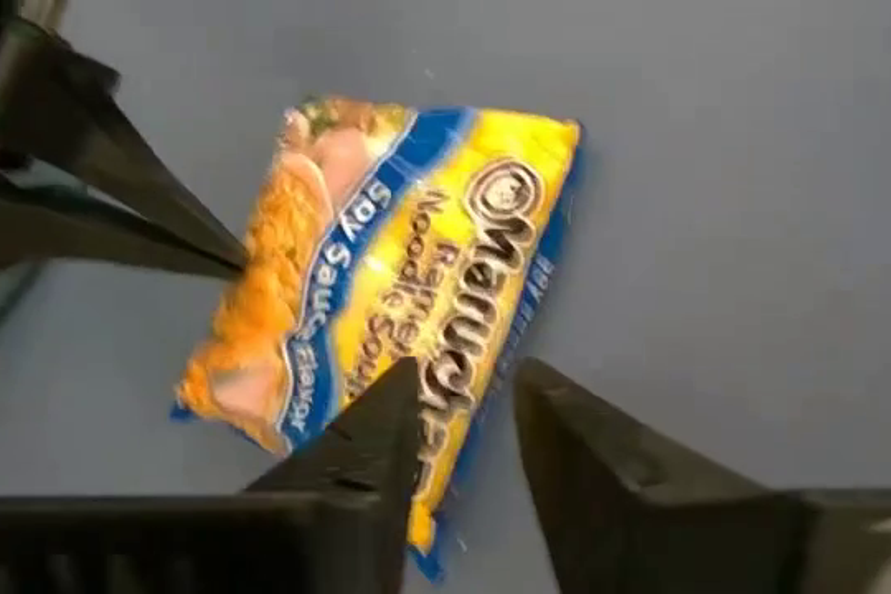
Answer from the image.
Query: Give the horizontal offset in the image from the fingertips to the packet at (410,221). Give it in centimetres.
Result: left by 1.6cm
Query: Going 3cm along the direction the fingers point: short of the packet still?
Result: yes
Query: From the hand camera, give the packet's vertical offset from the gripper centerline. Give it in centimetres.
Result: up by 2.0cm
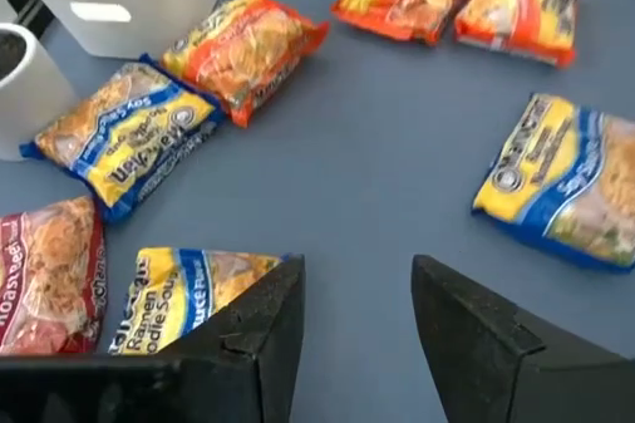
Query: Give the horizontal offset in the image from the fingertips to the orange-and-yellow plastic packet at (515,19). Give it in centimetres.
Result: right by 17.0cm
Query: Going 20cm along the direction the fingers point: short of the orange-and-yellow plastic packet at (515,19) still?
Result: yes
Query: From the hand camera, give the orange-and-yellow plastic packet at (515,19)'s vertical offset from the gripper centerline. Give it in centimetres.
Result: up by 8.6cm
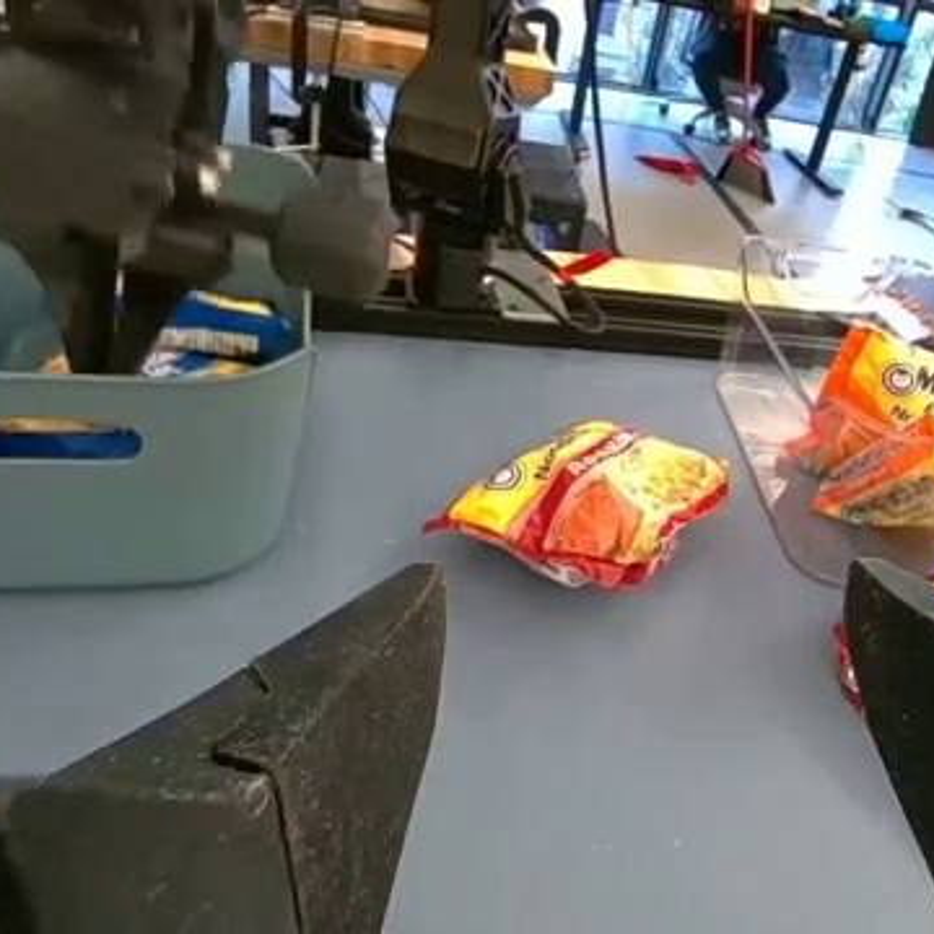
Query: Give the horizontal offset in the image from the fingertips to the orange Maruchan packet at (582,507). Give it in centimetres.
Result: left by 1.3cm
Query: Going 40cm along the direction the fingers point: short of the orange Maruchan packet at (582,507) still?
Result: no
